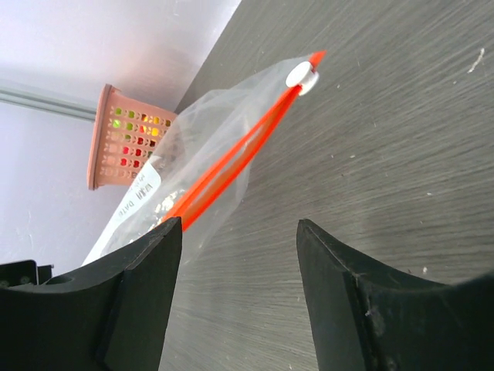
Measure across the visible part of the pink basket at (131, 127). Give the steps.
Actual size ≈ 16.9 cm
Edge pixels: (102, 185), (139, 102)
Size in pixels = √((139 − 102)² + (185 − 102)²) = 91 px
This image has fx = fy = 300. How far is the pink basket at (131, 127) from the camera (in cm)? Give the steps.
Distance = focal length × actual size / size in pixels = 300 × 16.9 / 91 = 55.7 cm
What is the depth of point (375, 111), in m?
0.208
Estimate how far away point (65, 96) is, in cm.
79.3
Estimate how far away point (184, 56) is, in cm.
64.1
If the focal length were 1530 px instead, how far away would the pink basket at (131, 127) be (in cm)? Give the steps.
Distance = focal length × actual size / size in pixels = 1530 × 16.9 / 91 = 284.1 cm
